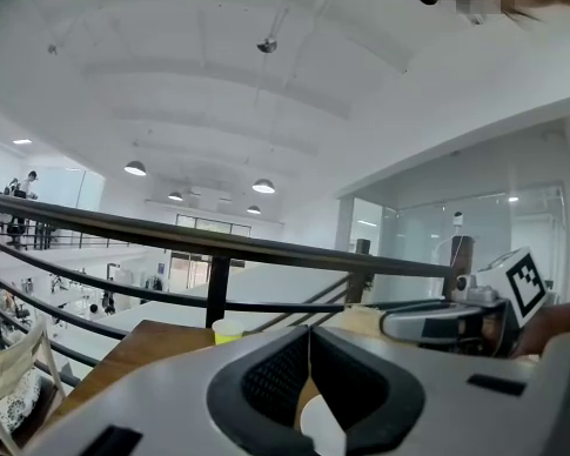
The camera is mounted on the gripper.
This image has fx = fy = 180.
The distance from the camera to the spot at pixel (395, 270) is 0.720 meters.
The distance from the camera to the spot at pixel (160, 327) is 0.416 meters.
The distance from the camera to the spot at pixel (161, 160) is 4.549 meters.
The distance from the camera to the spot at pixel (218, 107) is 3.149 meters.
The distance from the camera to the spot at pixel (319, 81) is 2.393 meters.
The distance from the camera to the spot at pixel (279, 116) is 3.268 meters.
